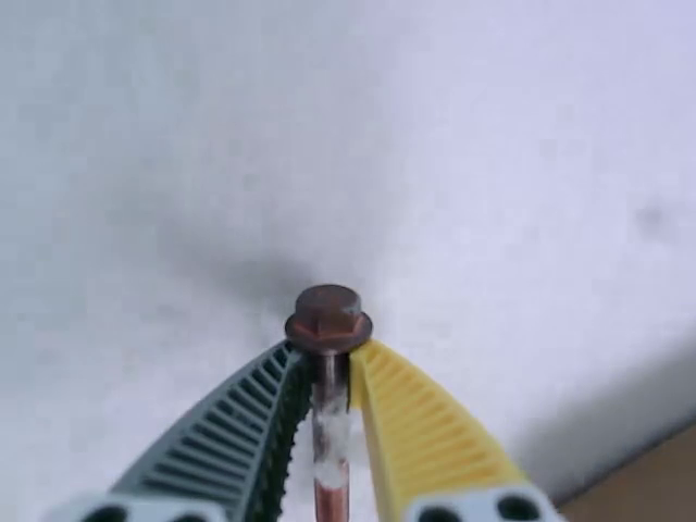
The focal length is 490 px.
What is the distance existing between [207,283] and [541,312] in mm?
111

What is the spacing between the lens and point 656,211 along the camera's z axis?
0.571ft

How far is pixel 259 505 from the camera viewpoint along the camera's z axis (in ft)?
0.26

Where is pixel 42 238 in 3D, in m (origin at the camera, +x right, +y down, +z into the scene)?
(-0.080, -0.006, 0.128)

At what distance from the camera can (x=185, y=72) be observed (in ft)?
0.42

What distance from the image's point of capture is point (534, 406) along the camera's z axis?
176 millimetres

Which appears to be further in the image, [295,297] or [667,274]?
[667,274]

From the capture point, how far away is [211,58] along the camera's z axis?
0.425 ft

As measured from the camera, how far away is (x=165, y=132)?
13.0cm

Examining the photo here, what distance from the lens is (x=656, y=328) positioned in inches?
7.23

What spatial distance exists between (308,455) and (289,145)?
0.309 feet

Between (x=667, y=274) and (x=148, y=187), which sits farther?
(x=667, y=274)

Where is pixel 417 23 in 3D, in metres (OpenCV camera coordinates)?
(0.019, -0.068, 0.141)

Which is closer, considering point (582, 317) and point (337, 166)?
point (337, 166)

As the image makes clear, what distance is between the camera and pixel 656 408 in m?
0.19

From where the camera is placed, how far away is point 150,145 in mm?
130

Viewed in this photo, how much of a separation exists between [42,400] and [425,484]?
0.363 feet

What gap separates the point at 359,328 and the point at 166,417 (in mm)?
70

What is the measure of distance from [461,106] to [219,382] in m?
0.11

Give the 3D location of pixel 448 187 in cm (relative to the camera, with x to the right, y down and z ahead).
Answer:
(3.1, -2.3, 15.3)

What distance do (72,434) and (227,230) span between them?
0.238ft
